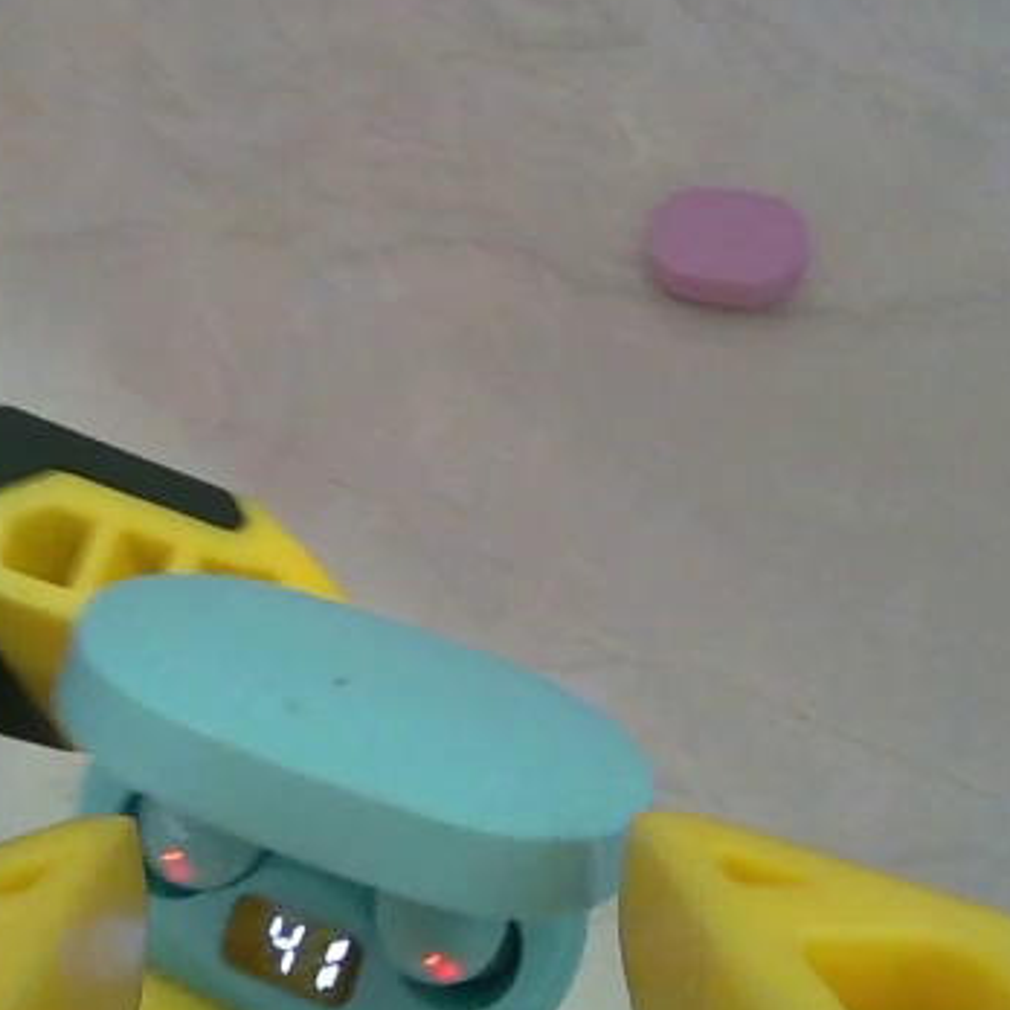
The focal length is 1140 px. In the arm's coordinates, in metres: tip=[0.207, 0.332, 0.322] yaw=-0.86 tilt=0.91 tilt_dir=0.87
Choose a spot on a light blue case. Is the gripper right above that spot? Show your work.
Light blue case: at (390, 758)
Where the gripper would land: (379, 875)
Gap right in the picture ≈ 0.001 m
Gap up in the picture ≈ 0.009 m
Picture right, in the arm's axes = (cos(yaw), sin(yaw)) = (cos(-0.86), sin(-0.86)) = (0.652, -0.758)
Picture up, in the arm's axes = (-sin(yaw), cos(yaw)) = (0.758, 0.652)
Move = gap right × picture right + gap up × picture up = 0.001 × (0.652, -0.758) + 0.009 × (0.758, 0.652) = (0.007, 0.005) m
Goal = tip + move = (0.207, 0.332) + (0.007, 0.005) = (0.214, 0.337) m
Length of the move = √(0.007² + 0.005²) = 0.009 m
Lined up (within 0.02 m)? 0.009 < 0.02, so yes
